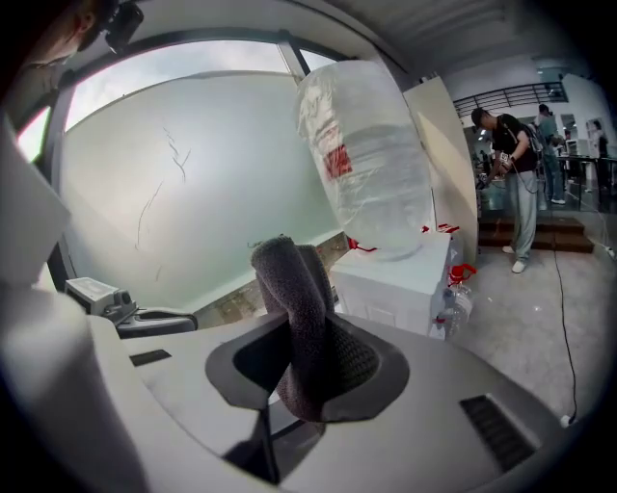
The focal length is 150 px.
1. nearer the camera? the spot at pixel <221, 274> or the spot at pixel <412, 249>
spot at pixel <412, 249>
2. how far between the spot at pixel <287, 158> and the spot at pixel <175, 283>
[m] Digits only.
0.883
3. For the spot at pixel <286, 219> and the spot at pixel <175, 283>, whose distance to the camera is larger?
spot at pixel <286, 219>
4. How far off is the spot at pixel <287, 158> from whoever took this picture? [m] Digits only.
0.782
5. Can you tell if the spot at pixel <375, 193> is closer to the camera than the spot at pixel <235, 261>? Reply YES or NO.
YES
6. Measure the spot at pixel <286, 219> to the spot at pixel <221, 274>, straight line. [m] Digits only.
0.455
